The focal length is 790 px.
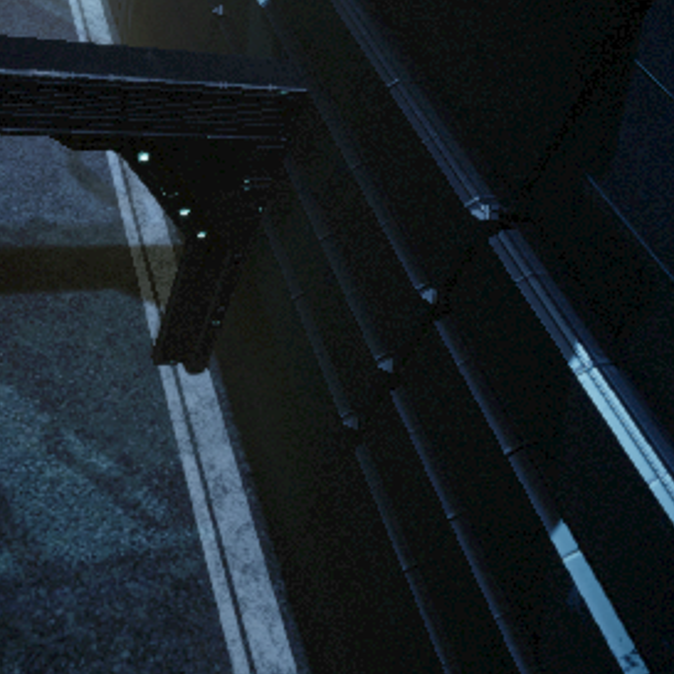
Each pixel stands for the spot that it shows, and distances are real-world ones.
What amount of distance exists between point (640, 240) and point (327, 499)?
5177mm

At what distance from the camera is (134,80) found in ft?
23.1

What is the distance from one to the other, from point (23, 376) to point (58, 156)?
4.62 m

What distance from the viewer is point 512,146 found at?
567cm

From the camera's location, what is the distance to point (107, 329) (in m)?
11.3

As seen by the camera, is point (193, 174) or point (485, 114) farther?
point (193, 174)

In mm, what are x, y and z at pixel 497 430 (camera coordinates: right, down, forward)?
(1120, 619, 5867)

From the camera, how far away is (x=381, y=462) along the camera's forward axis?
7.30 m

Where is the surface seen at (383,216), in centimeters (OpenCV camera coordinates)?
(40, -110, 697)

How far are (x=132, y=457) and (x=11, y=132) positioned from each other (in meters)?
4.72

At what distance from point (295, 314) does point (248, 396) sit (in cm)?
233

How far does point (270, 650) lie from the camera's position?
31.1 ft

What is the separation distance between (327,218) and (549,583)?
3.86 m

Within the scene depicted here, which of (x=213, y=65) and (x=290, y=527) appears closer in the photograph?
(x=213, y=65)

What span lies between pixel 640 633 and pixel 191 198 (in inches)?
240

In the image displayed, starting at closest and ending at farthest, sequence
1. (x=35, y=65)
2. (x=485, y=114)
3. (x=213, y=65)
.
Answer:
1. (x=485, y=114)
2. (x=35, y=65)
3. (x=213, y=65)

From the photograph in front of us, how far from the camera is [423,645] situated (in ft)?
22.8

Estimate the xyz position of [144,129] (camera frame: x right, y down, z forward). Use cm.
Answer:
(-194, -210, 760)

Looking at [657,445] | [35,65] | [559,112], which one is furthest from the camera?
[35,65]

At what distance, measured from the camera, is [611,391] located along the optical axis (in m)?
4.98

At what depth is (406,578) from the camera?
711 cm

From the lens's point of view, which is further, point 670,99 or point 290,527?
point 290,527

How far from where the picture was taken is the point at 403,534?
7.24 m
